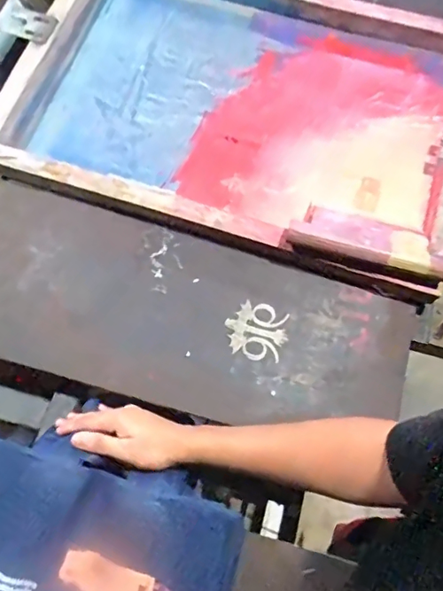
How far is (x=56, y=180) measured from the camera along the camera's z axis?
2.234 ft

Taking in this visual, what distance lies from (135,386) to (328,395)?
24.0cm

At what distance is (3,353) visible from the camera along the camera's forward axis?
627 mm

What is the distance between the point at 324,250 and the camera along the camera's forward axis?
627mm

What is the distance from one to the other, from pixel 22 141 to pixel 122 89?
17.1 cm

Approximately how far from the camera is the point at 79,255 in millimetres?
671

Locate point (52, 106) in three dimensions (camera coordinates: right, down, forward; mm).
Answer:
(-250, -280, 752)

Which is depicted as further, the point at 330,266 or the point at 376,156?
the point at 376,156

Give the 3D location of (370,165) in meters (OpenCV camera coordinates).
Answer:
(0.218, -0.190, 0.730)

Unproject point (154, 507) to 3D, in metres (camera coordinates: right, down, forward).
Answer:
(-0.071, 0.225, 0.531)

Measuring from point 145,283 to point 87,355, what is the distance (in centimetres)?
11.9

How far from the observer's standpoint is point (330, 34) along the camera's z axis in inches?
31.59

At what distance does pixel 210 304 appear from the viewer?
25.61 inches

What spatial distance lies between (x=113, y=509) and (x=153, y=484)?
1.89 inches

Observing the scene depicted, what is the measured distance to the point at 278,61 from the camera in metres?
0.810

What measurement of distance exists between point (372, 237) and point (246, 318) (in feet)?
0.618

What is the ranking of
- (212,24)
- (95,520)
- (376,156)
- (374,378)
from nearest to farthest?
(95,520)
(374,378)
(376,156)
(212,24)

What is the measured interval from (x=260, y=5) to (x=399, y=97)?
271mm

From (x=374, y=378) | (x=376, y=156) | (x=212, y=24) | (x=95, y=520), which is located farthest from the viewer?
(x=212, y=24)

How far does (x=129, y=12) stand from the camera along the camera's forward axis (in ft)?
2.692

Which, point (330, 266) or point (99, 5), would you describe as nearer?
point (330, 266)

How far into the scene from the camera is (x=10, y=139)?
2.337ft

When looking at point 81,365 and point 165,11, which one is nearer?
point 81,365
